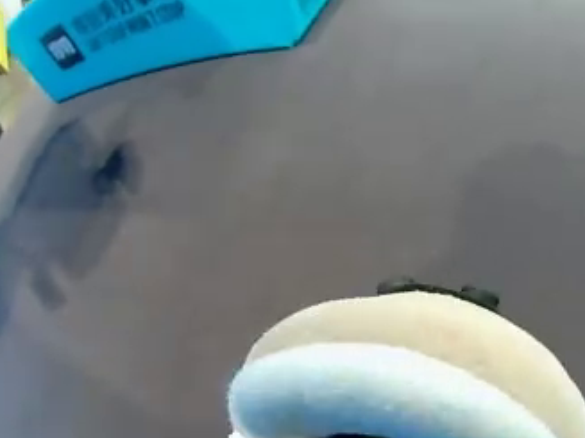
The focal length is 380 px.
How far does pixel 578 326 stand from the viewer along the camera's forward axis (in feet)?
0.38

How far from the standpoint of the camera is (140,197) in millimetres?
240

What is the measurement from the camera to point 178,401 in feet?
0.54

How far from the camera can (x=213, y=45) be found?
0.926 feet

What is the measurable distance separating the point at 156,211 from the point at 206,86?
10.7cm

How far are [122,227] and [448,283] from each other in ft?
0.66

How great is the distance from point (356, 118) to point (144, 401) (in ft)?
0.62

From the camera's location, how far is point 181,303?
7.38 inches

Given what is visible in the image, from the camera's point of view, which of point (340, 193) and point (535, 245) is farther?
point (340, 193)

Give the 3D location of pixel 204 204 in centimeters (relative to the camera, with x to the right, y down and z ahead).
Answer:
(-5.1, -0.9, 21.3)

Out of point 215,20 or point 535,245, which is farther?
point 215,20

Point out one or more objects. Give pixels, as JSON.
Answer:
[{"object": "padded heel collar", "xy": [419, 381]}]

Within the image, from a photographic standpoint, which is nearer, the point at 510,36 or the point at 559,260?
the point at 559,260

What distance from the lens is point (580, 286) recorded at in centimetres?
12.2

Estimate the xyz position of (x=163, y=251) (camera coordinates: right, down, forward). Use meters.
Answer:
(-0.075, 0.015, 0.208)

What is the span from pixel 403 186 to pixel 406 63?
0.10m

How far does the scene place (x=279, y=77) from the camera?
0.25 metres

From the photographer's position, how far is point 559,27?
20.3 cm
